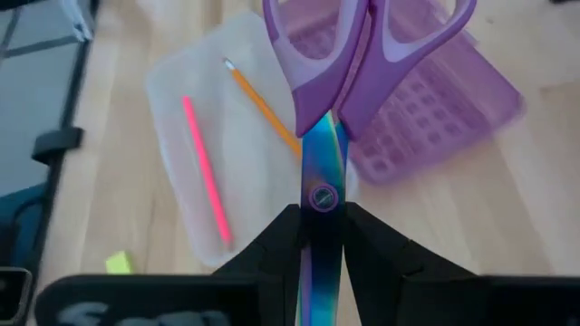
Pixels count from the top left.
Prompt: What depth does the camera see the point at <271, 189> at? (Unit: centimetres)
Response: Depth: 25.1 cm.

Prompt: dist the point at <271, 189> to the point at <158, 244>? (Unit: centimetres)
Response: roughly 11.1 cm

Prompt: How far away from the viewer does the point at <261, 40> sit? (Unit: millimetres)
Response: Estimated at 298 mm.

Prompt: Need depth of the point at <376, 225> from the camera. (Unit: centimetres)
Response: The point at <376, 225> sits about 8.4 cm away.

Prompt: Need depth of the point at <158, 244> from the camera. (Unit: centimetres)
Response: 25.4 cm or so.

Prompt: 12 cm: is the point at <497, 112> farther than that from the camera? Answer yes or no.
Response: yes

